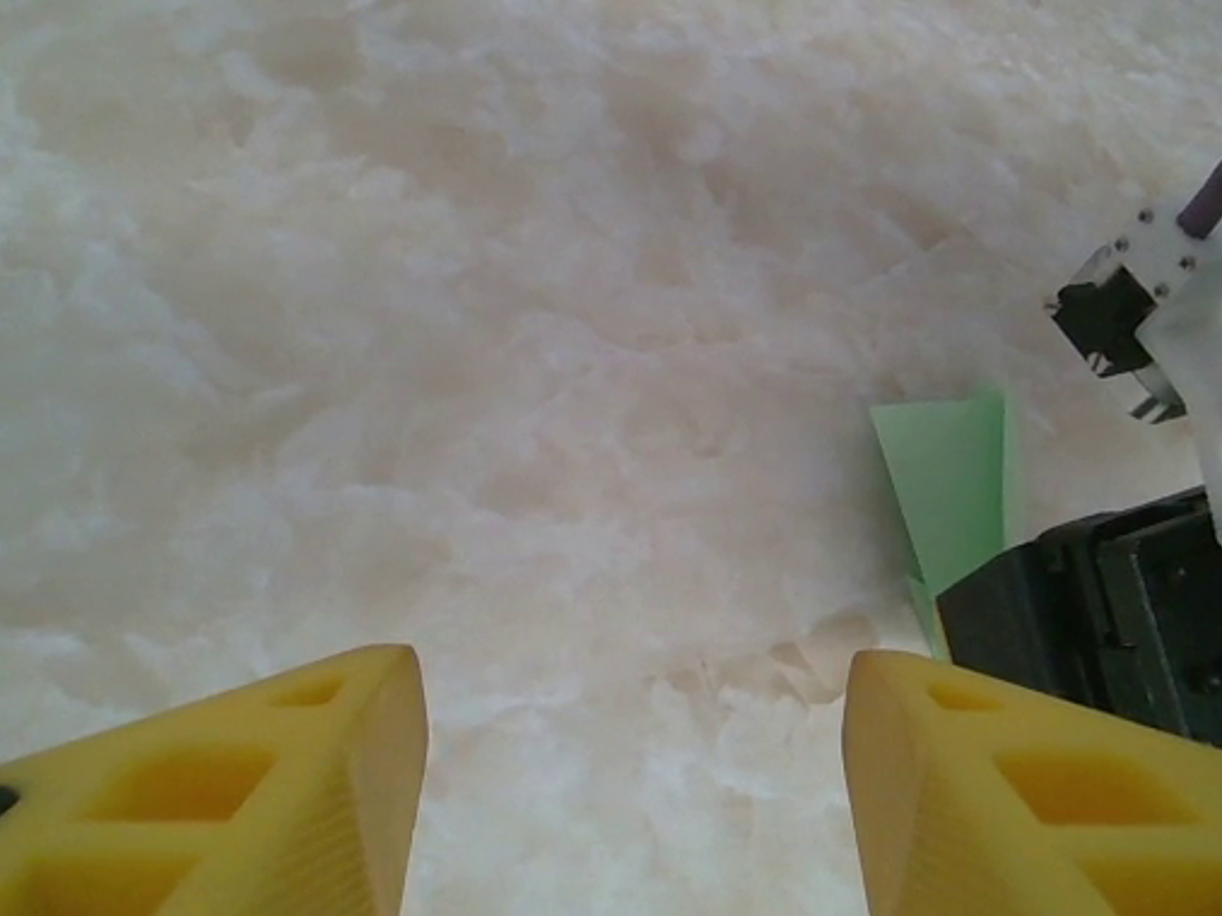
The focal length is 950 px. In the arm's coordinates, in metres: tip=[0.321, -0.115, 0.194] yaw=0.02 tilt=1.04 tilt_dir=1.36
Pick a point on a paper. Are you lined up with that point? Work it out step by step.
Paper: pixel (946, 473)
Where the gripper would land if lowered vertically: (379, 828)
Gap right in the image ≈ 0.187 m
Gap up in the image ≈ 0.122 m
Image right, in the arm's axes = (cos(yaw), sin(yaw)) = (cos(0.02), sin(0.02)) = (1.000, 0.020)
Image up, in the arm's axes = (-sin(yaw), cos(yaw)) = (-0.020, 1.000)
Move = gap right × image right + gap up × image up = 0.187 × (1.000, 0.020) + 0.122 × (-0.020, 1.000) = (0.185, 0.126) m
New position = tip + move = (0.321, -0.115) + (0.185, 0.126) = (0.506, 0.011) m
Distance to move = √(0.185² + 0.126²) = 0.224 m
Lined up (within 0.02 m)? 0.224 ≥ 0.02, so no
